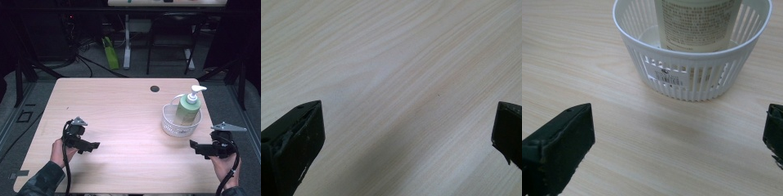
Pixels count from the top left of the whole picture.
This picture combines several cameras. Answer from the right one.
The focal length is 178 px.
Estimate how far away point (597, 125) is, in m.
0.24
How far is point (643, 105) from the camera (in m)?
0.25
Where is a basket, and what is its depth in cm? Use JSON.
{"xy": [685, 77], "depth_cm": 19.3}
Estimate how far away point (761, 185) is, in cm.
18.7
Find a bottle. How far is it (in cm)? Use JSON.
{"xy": [698, 24], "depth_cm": 16.1}
